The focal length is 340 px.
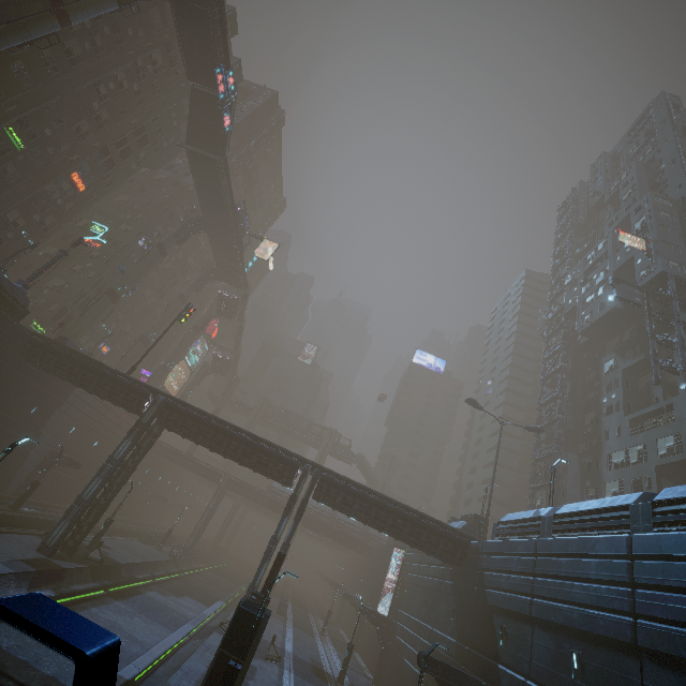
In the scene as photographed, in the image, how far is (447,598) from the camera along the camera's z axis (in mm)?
25641

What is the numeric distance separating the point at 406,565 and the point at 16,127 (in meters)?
56.3

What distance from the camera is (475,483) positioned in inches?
2464

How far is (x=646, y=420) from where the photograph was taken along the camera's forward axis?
33.8m

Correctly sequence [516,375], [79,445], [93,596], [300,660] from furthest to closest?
[516,375]
[79,445]
[300,660]
[93,596]

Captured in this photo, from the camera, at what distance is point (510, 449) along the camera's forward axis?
60.6m

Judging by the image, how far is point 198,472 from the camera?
57531 millimetres

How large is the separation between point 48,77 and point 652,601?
5554cm

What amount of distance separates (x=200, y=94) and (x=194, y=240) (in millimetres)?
28976

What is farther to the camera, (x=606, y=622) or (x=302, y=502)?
(x=302, y=502)

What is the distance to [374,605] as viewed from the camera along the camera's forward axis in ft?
137

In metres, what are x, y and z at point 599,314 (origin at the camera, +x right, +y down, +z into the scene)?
(31.22, -3.45, 41.72)

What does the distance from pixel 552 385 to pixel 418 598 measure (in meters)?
34.7

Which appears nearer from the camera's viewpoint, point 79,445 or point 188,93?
point 79,445

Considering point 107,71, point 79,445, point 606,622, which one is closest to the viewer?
point 606,622

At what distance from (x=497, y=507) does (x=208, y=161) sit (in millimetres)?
64789

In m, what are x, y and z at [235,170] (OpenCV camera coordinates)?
(-20.05, -32.02, 63.84)

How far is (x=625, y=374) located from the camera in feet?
126

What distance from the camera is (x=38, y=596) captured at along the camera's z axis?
6.04ft

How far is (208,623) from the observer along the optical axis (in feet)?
95.3

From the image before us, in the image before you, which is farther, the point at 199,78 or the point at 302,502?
the point at 199,78

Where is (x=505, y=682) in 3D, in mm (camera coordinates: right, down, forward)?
(7812, 16320, 16500)

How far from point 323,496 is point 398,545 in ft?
75.8
